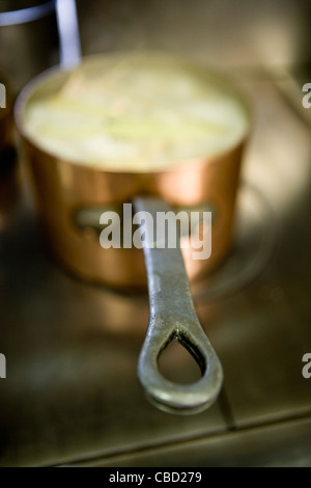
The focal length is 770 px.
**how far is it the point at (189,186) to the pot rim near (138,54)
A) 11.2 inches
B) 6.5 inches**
B

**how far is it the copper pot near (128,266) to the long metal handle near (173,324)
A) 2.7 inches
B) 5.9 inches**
B

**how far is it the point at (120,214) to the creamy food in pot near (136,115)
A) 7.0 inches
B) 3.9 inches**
B

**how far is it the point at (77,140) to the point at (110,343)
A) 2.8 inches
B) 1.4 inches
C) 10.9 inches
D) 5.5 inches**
D

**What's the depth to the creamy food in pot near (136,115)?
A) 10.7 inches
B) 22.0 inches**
B

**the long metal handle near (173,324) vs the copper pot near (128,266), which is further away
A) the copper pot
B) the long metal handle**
A

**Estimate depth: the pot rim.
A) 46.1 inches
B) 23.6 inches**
B

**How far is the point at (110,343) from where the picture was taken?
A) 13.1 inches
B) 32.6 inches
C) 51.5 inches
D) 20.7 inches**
D

